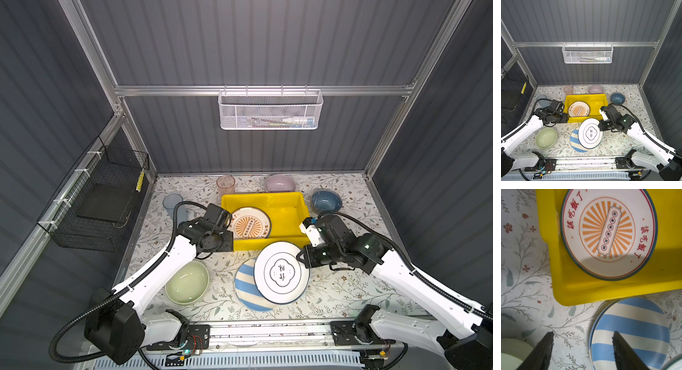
Query: wrist view, how much up or down to line the jaws with the orange sunburst plate at column 608, row 234?
a: up 7 cm
b: down 7 cm
Result: a: up 7 cm
Query: In which lateral direction, left or right, does the orange sunburst plate at column 608, row 234 sit relative to the gripper?
a: left
b: right
Result: b: right
Query: Let me know the depth of the orange sunburst plate at column 608, row 234.
a: 21 cm
b: 69 cm
c: 38 cm
d: 123 cm
Result: a: 21 cm
